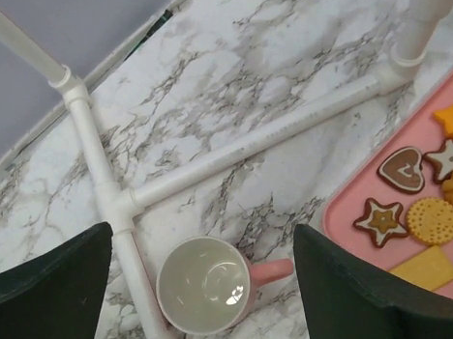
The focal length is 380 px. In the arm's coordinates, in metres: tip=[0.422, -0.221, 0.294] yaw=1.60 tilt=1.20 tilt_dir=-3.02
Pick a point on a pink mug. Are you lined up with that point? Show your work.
Pink mug: pixel (208, 283)
Going straight down, the gripper lands at: (263, 272)
Gap right in the picture: about -0.072 m
Gap up in the picture: about -0.003 m
Picture right, in the arm's axes = (cos(yaw), sin(yaw)) = (cos(1.60), sin(1.60)) = (-0.029, 1.000)
Picture up, in the arm's axes = (-sin(yaw), cos(yaw)) = (-1.000, -0.029)
Move = gap right * picture right + gap up * picture up = -0.072 * (-0.029, 1.000) + (-0.003) * (-1.000, -0.029) = (0.005, -0.072) m
New position = tip + move = (0.422, -0.221) + (0.005, -0.072) = (0.427, -0.293) m
Length of the move = sqrt(0.005^2 + (-0.072)^2) = 0.072 m
Lined up (within 0.02 m)? 0.072 >= 0.02, so no
